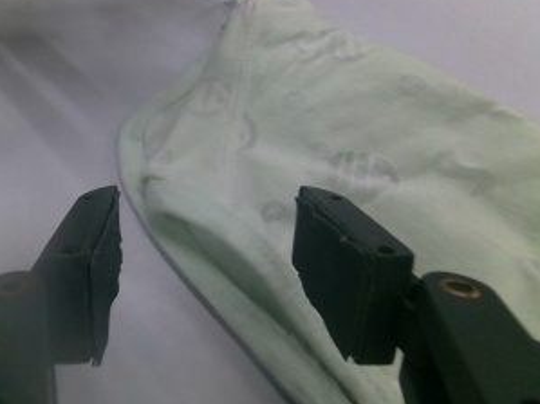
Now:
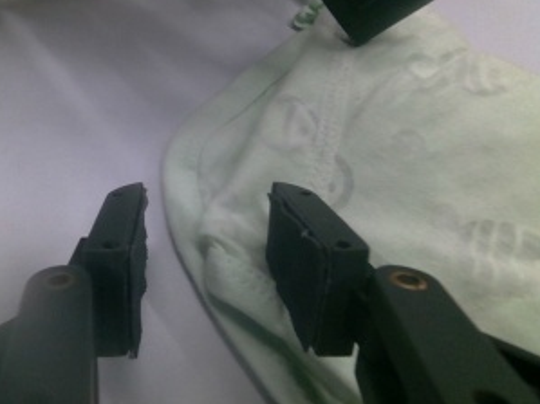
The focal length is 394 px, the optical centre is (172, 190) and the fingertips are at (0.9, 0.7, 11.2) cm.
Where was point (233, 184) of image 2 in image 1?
[167, 143]
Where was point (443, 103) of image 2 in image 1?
[319, 69]
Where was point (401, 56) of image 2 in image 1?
[291, 34]
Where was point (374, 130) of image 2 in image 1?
[271, 93]
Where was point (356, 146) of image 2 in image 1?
[258, 106]
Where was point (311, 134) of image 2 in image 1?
[225, 101]
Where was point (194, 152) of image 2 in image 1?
[139, 128]
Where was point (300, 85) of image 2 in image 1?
[217, 67]
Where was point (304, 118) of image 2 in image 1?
[220, 90]
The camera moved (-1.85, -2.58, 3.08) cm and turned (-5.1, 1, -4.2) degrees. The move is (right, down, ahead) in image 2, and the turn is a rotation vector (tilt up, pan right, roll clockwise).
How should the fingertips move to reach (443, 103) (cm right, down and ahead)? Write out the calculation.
In image 1: (319, 69)
Lens distortion: small
With the camera's turn undone = (319, 69) rotated by (5.1, -1, 4.2) degrees = (326, 42)
Parallax in x = 326 - 443 = -117 px
Pixels from centre = 326 - 172 = 154 px
Depth = (focal length · move right - pixels from centre · move ahead) / parallax = (394 · (-1.85) - 154 · 3.08) / (-117) = (-728.9 - 474.32) / (-117) = -1203.22 / (-117) = 10.3 cm
Right of the camera = (x - centre x) · depth / focal length = (443 - 172) · 10.3 / 394 = 7.1 cm
Down from the camera = (y - centre y) · depth / focal length = (103 - 190) · 10.3 / 394 = -2.3 cm
Offset = (right, down, depth) - fingertips = (7.1, -2.3, 10.3) - (0.9, 0.7, 11.2) = (6.2, -3.0, -0.9) cm
Would the fingertips close on that exact spot? no
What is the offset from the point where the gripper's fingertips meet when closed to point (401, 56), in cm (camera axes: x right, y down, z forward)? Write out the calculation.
In image 1: (291, 34)
Lens distortion: small
With the camera's turn undone = (291, 34) rotated by (5.1, -1, 4.2) degrees = (301, 2)
Parallax in x = 301 - 401 = -100 px
Pixels from centre = 301 - 172 = 129 px
Depth = (focal length · move right - pixels from centre · move ahead) / parallax = (394 · (-1.85) - 129 · 3.08) / (-100) = (-728.9 - 397.32) / (-100) = -1126.22 / (-100) = 11.3 cm
Right of the camera = (x - centre x) · depth / focal length = (401 - 172) · 11.3 / 394 = 6.6 cm
Down from the camera = (y - centre y) · depth / focal length = (56 - 190) · 11.3 / 394 = -3.8 cm
Offset = (right, down, depth) - fingertips = (6.6, -3.8, 11.3) - (0.9, 0.7, 11.2) = (5.7, -4.5, 0.1) cm
Would the fingertips close on that exact spot? no
